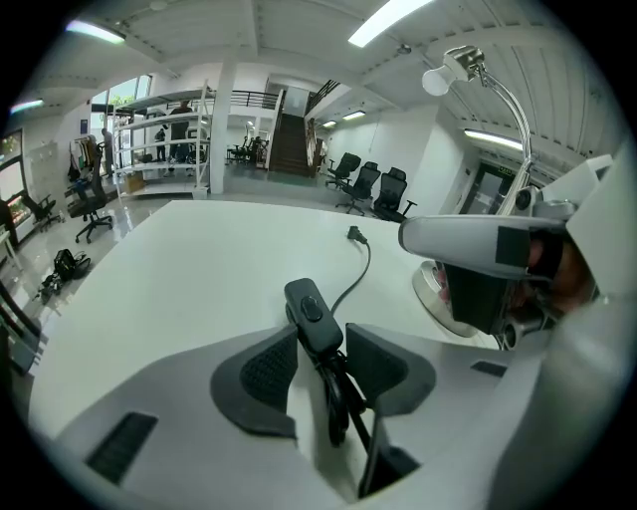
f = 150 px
[request] Is the point at (x=219, y=324) nearer the camera than the point at (x=393, y=213) is? Answer yes or no.
[reply] yes
[request] Give me the depth of the point at (x=301, y=226). (in m)
[reply] 0.30 m
[request] How far from the point at (x=361, y=172) is the point at (x=397, y=133)? (in m)
[reply] 1.32 m
[request] Is the point at (x=327, y=121) at less than 2 m from the camera? Answer yes or no.
[reply] no
